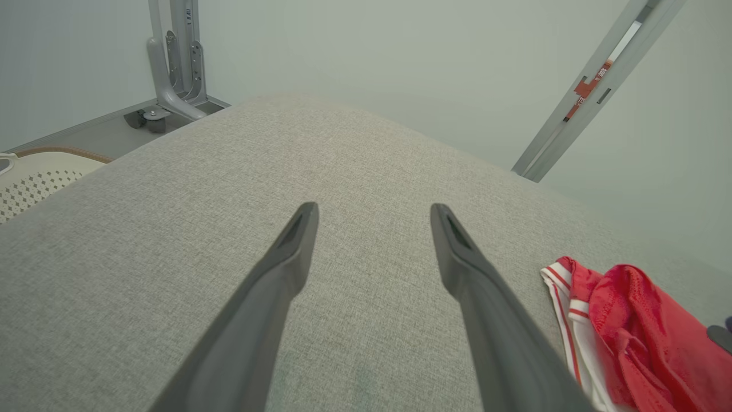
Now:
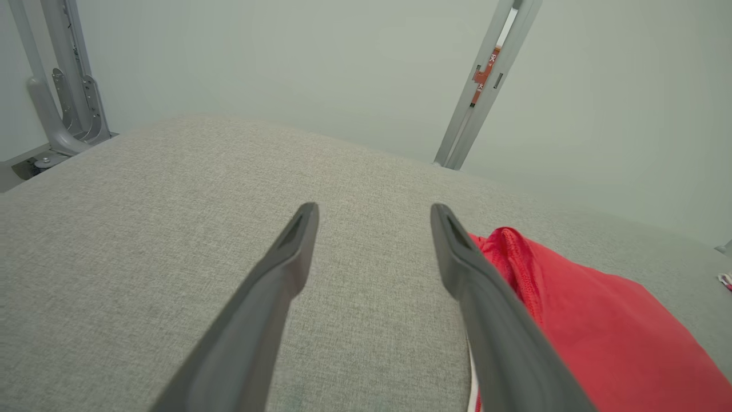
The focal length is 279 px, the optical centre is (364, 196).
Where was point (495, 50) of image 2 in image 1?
[605, 64]
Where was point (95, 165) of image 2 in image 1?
[221, 132]
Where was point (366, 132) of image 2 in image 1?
[445, 130]
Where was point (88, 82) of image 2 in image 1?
[195, 47]
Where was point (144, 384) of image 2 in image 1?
[281, 347]
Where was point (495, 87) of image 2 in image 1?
[599, 102]
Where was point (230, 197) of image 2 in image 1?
[341, 182]
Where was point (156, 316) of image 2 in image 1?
hidden
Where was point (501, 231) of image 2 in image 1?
[623, 268]
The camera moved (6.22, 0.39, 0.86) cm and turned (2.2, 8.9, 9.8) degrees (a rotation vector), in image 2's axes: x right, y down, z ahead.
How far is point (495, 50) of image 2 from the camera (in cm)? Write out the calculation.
Same point in image 1: (605, 64)
Lens distortion: too large to triangulate
Depth by eye ≈ 61.6 cm
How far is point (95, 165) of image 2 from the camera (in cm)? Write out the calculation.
Same point in image 1: (221, 132)
Lens distortion: too large to triangulate
Depth by eye ≈ 27.9 cm
